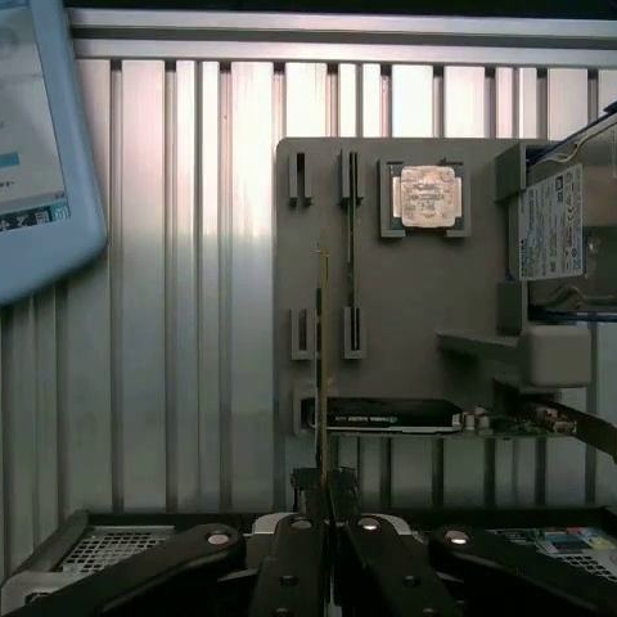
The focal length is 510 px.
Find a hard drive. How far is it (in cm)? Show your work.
Location: (606, 244)
Endpoints: (596, 121), (607, 314)
Size in the image = sqrt((607 - 596)**2 + (314 - 121)**2) = 193 px
Actual size ~ 10.2 cm
Distance from the camera = focal length * actual size / size in the image = 510 * 10.2 / 193 = 27.0 cm
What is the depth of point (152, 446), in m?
0.369
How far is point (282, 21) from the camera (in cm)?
37.3
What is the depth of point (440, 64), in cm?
38.1
